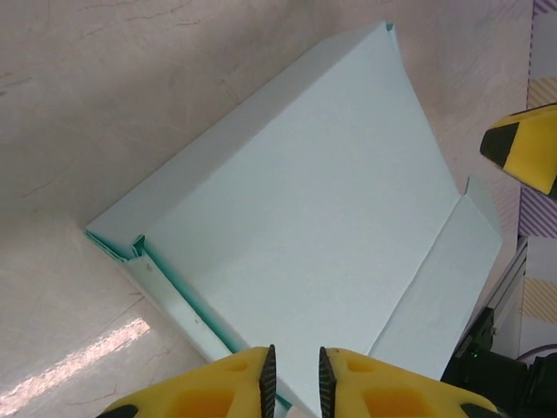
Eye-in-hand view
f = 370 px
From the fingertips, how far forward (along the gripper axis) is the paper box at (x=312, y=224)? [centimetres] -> 5.5
